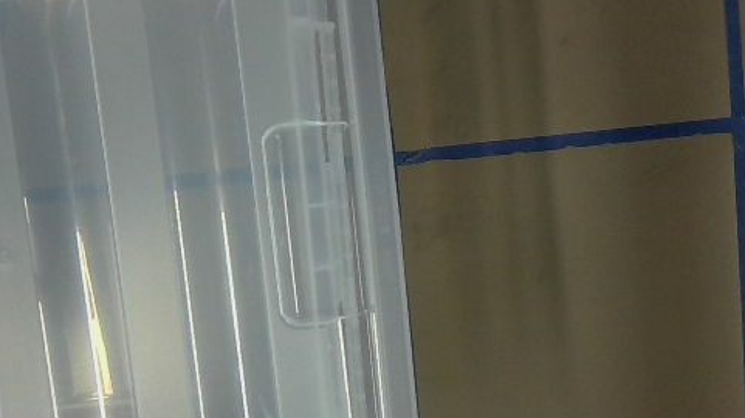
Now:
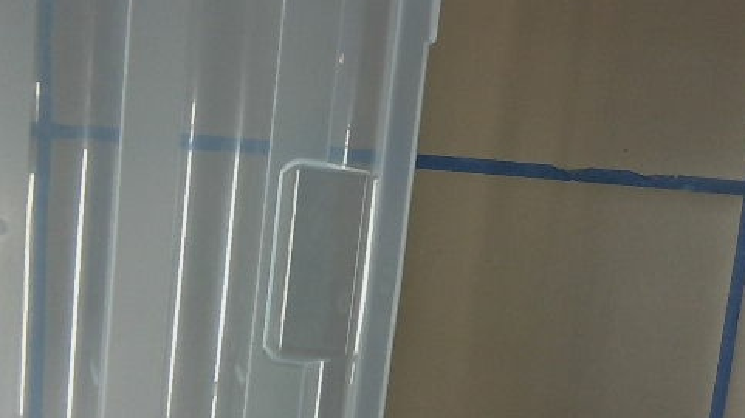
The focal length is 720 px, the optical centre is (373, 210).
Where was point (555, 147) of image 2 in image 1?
out of view
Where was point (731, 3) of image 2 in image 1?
out of view
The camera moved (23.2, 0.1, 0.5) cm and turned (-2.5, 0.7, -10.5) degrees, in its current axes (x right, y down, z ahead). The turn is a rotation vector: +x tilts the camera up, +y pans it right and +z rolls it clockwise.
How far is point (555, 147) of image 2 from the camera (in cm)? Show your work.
Same point in image 1: out of view, so can't triangulate
Depth ~ 48.1 cm
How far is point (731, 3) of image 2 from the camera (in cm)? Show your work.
Same point in image 1: out of view, so can't triangulate
Depth ~ 46.8 cm
